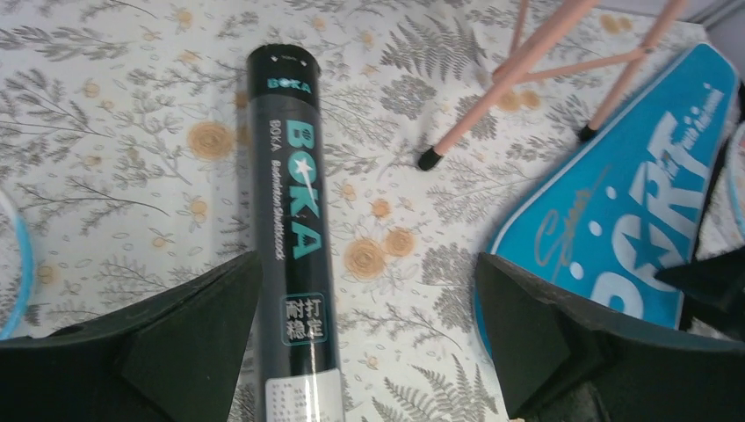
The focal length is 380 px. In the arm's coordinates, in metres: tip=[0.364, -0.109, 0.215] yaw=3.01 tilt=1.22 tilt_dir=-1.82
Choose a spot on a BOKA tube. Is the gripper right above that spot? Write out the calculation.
BOKA tube: at (294, 220)
Going straight down, the gripper lands at: (310, 300)
Error right in the picture ≈ -0.016 m
Error up in the picture ≈ 0.059 m
Picture right, in the arm's axes = (cos(yaw), sin(yaw)) = (cos(3.01), sin(3.01)) = (-0.991, 0.131)
Picture up, in the arm's axes = (-sin(yaw), cos(yaw)) = (-0.131, -0.991)
Move = error right × picture right + error up × picture up = -0.016 × (-0.991, 0.131) + 0.059 × (-0.131, -0.991) = (0.008, -0.061) m
New position = tip + move = (0.364, -0.109) + (0.008, -0.061) = (0.372, -0.170) m
Distance to move = √(0.008² + (-0.061)²) = 0.062 m
Lined up (within 0.02 m)? 0.062 ≥ 0.02, so no
